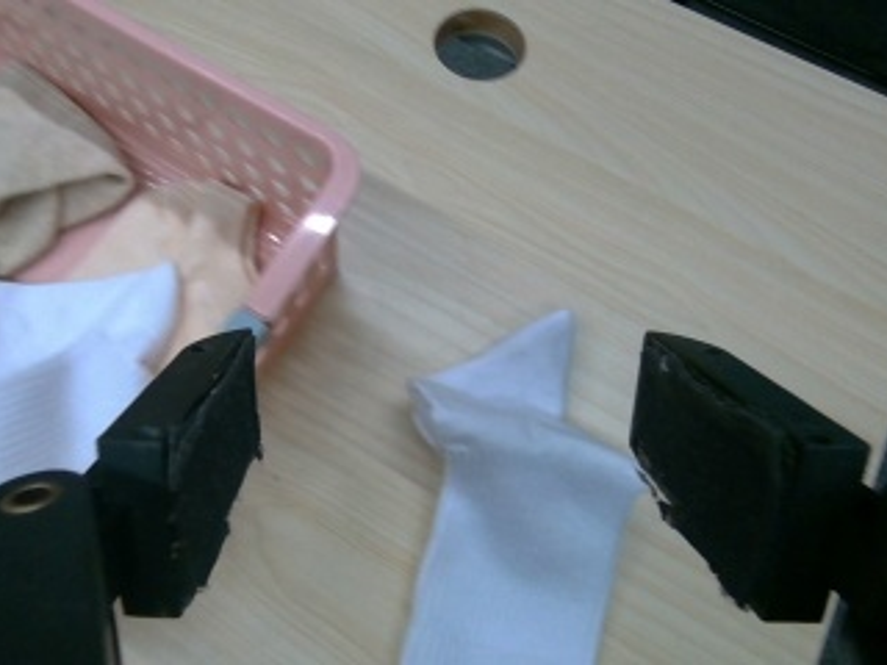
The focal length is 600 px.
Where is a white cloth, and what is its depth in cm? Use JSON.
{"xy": [541, 489], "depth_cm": 21.9}
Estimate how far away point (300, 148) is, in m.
0.211
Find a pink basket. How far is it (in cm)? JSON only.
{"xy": [200, 128], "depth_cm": 24.2}
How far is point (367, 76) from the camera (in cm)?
31.1
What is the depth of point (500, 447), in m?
0.213
